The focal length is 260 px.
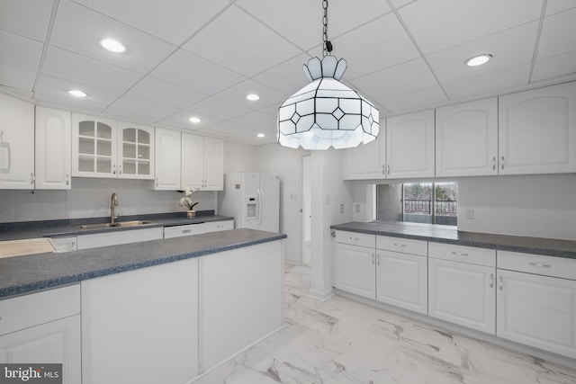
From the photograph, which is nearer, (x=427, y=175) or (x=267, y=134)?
(x=427, y=175)

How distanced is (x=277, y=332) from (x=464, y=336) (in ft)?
5.80

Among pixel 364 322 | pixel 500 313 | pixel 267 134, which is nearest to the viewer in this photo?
pixel 500 313

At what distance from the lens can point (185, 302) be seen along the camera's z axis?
1.71 metres

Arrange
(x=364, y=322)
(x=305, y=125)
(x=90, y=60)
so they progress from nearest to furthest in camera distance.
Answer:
(x=305, y=125), (x=90, y=60), (x=364, y=322)

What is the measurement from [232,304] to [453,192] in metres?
3.06

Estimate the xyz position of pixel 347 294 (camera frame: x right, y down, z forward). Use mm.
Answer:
(761, 1304, 3252)

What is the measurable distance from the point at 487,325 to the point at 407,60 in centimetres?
237

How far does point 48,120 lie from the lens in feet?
9.40

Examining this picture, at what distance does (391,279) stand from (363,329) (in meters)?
0.65

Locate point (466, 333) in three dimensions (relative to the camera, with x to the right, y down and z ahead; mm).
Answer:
(1697, 1342, 2430)

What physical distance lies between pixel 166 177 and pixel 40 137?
1.44m

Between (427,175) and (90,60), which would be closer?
(90,60)

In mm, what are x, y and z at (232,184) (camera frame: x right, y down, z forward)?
(-986, -128, 4555)

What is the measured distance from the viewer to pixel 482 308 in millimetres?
2305

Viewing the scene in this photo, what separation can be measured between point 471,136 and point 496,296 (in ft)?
5.05

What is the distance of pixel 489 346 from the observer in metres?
2.26

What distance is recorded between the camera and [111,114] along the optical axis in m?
3.26

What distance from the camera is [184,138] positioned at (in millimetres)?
4082

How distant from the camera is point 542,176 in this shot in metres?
2.47

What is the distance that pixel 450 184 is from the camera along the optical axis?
10.8 ft

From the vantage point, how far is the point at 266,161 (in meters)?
5.25

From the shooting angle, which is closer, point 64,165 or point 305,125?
point 305,125
